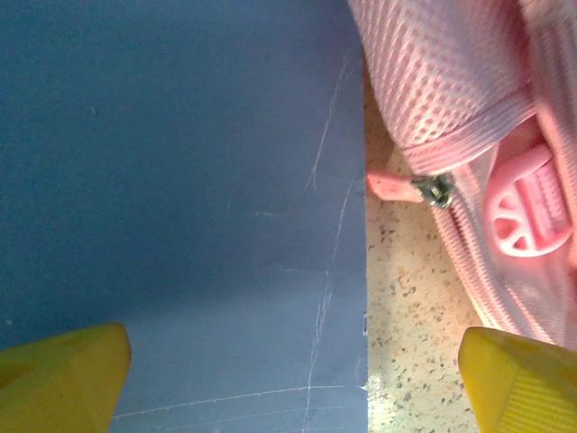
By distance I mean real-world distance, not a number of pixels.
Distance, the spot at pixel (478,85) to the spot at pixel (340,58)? roughly 0.052m
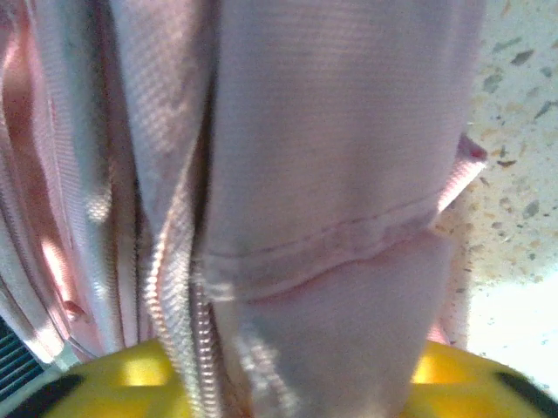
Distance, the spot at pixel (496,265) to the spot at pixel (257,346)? roughly 0.070m
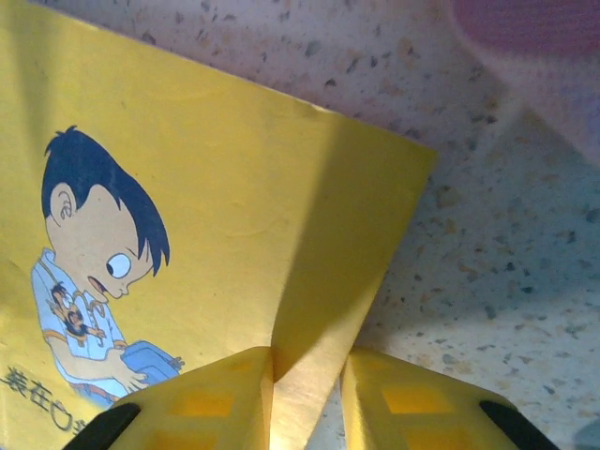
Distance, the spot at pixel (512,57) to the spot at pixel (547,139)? roughly 0.016m
